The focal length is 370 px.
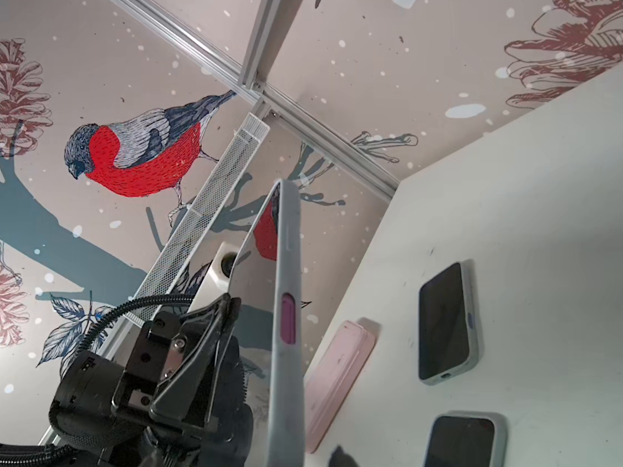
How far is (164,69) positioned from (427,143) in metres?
0.579

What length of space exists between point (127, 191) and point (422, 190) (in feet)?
1.980

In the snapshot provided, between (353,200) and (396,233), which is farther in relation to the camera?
(353,200)

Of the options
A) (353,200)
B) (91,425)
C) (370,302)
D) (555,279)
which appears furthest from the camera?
(353,200)

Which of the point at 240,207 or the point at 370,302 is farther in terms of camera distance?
the point at 240,207

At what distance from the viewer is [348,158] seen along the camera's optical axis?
3.025ft

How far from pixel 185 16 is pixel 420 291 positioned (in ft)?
2.318

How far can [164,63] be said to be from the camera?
82.0 centimetres

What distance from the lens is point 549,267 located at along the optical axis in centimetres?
42.0

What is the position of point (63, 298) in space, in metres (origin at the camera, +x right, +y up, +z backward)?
(-0.504, -0.122, -0.678)

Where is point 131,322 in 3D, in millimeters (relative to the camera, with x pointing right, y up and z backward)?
(-356, -163, -680)

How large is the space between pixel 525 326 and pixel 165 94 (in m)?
0.770

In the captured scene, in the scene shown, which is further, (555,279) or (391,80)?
(391,80)

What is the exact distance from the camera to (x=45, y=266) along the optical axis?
675 millimetres

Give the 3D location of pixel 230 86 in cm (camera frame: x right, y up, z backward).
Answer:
(-19.2, 31.5, -86.5)

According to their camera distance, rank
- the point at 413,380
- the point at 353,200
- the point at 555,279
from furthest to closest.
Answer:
the point at 353,200 > the point at 413,380 > the point at 555,279

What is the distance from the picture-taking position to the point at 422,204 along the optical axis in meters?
0.742

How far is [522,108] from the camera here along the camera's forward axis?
2.101ft

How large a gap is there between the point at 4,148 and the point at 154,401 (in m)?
0.760

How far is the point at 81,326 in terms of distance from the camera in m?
0.681

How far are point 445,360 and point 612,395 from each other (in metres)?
0.156

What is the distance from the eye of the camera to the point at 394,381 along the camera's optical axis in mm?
510

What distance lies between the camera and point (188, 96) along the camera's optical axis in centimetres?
82.9
